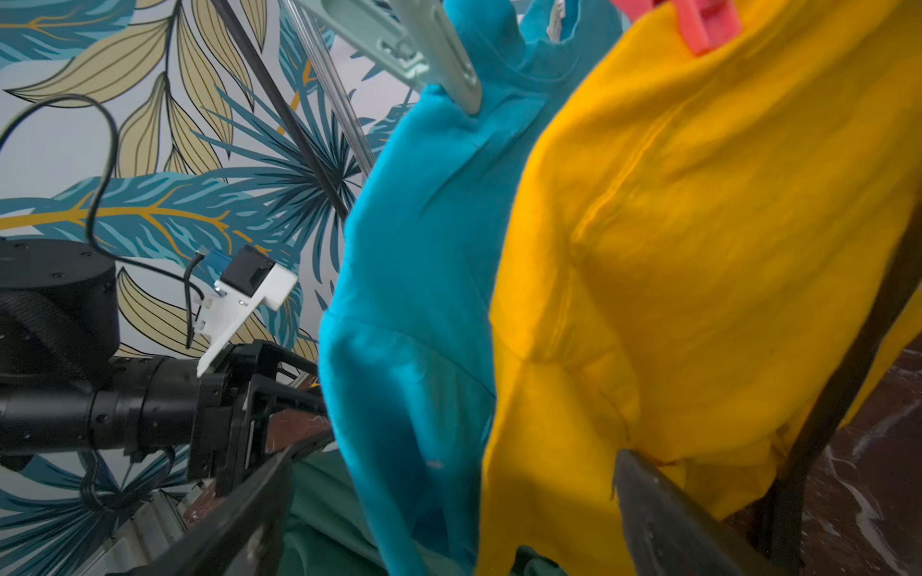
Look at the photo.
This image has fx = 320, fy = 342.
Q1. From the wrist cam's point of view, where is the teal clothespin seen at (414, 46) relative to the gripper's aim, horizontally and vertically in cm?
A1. left 1.3; up 10.4

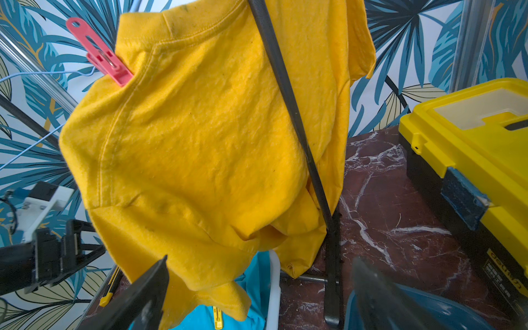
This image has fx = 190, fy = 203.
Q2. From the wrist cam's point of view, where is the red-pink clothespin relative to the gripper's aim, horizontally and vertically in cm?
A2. left 11.6; up 9.1

